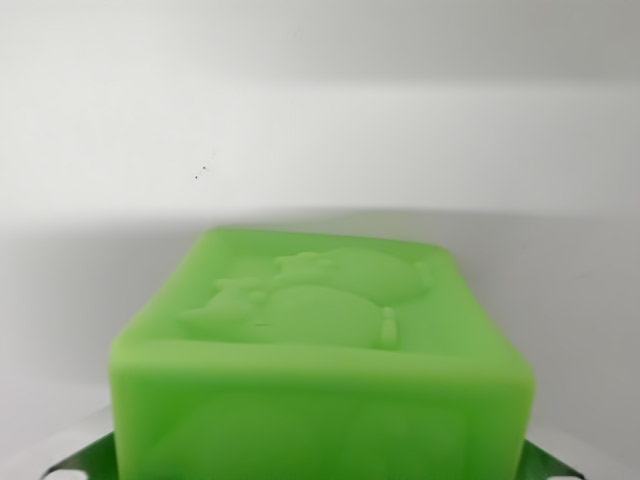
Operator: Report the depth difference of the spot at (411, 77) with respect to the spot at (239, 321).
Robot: 1.2in
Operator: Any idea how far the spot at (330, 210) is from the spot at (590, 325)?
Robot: 2.6in
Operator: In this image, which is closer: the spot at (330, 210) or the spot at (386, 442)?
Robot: the spot at (386, 442)
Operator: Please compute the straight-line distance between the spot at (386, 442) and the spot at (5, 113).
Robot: 3.9in
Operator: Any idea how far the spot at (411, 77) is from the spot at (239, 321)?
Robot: 2.4in
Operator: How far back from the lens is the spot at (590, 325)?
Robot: 4.7in
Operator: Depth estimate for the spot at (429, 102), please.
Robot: 4.1in
